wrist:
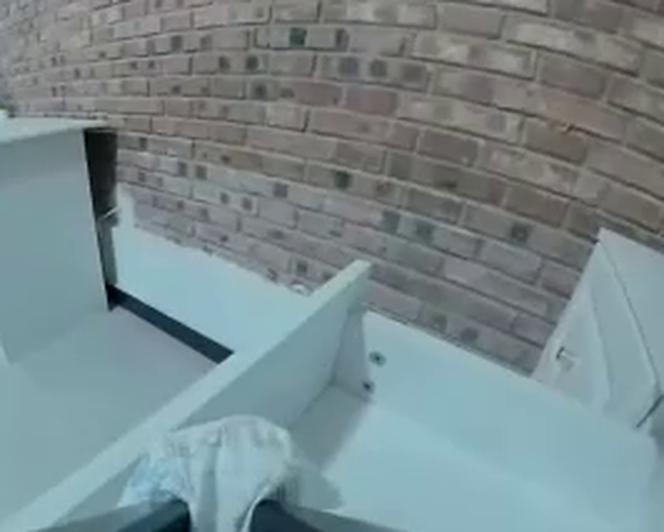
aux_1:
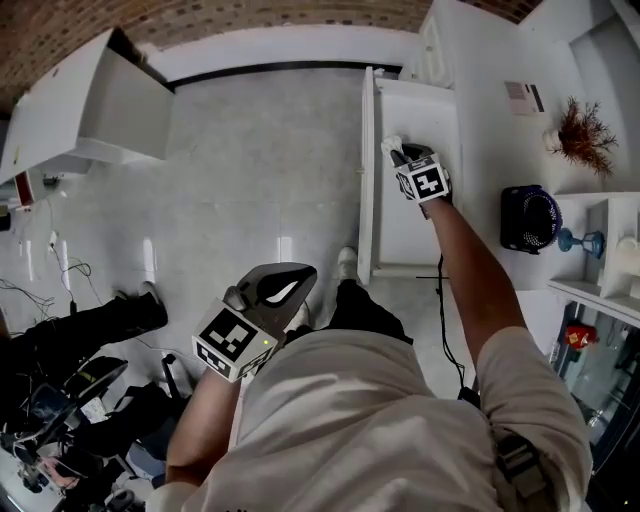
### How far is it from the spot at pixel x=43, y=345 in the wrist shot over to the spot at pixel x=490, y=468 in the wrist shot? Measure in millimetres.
Estimated: 1442 mm.

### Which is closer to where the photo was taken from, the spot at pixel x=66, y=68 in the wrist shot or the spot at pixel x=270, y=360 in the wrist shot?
The spot at pixel x=270, y=360 in the wrist shot is closer.

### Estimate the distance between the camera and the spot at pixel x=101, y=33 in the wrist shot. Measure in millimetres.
Estimated at 1042 mm.

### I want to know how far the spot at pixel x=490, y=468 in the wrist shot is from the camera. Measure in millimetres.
Close to 290 mm.

